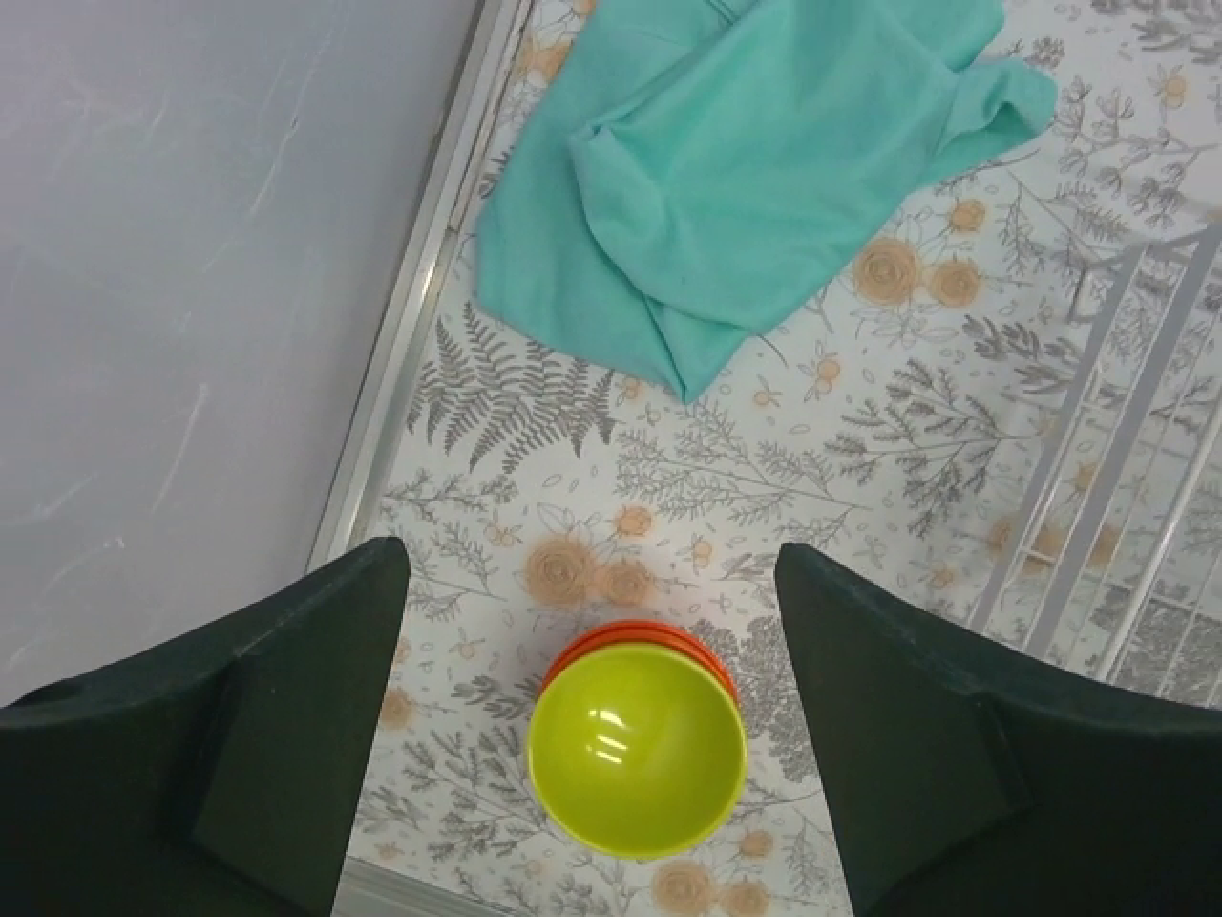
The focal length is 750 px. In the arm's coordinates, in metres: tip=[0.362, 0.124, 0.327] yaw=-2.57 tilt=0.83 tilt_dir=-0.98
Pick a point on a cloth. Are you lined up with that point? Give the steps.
Cloth: at (715, 151)
Spot straight below the gripper: (604, 471)
Gap right in the image ~ 0.061 m
Gap up in the image ~ 0.181 m
Image right, in the arm's axes = (cos(yaw), sin(yaw)) = (cos(-2.57), sin(-2.57)) = (-0.841, -0.541)
Image up, in the arm's axes = (-sin(yaw), cos(yaw)) = (0.541, -0.841)
Move = gap right * image right + gap up * image up = 0.061 * (-0.841, -0.541) + 0.181 * (0.541, -0.841) = (0.047, -0.185) m
New position = tip + move = (0.362, 0.124) + (0.047, -0.185) = (0.409, -0.061) m
Distance to move = sqrt(0.047**2 + (-0.185)**2) = 0.191 m
Lined up (within 0.02 m)? 0.191 >= 0.02, so no
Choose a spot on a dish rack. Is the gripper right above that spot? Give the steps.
Dish rack: at (1104, 581)
Spot straight below the gripper: (604, 471)
Gap right in the image ~ 0.297 m
Gap up in the image ~ -0.063 m
Image right, in the arm's axes = (cos(yaw), sin(yaw)) = (cos(-2.57), sin(-2.57)) = (-0.841, -0.541)
Image up, in the arm's axes = (-sin(yaw), cos(yaw)) = (0.541, -0.841)
Move = gap right * image right + gap up * image up = 0.297 * (-0.841, -0.541) + (-0.063) * (0.541, -0.841) = (-0.284, -0.108) m
New position = tip + move = (0.362, 0.124) + (-0.284, -0.108) = (0.078, 0.016) m
Distance to move = sqrt((-0.284)**2 + (-0.108)**2) = 0.304 m
Lined up (within 0.02 m)? 0.304 >= 0.02, so no
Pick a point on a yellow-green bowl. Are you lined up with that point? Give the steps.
Yellow-green bowl: at (638, 736)
Spot straight below the gripper: (604, 471)
Gap right in the image ~ 0.021 m
Gap up in the image ~ -0.150 m
Image right, in the arm's axes = (cos(yaw), sin(yaw)) = (cos(-2.57), sin(-2.57)) = (-0.841, -0.541)
Image up, in the arm's axes = (-sin(yaw), cos(yaw)) = (0.541, -0.841)
Move = gap right * image right + gap up * image up = 0.021 * (-0.841, -0.541) + (-0.150) * (0.541, -0.841) = (-0.099, 0.115) m
New position = tip + move = (0.362, 0.124) + (-0.099, 0.115) = (0.263, 0.239) m
Distance to move = sqrt((-0.099)**2 + 0.115**2) = 0.152 m
Lined up (within 0.02 m)? 0.152 >= 0.02, so no
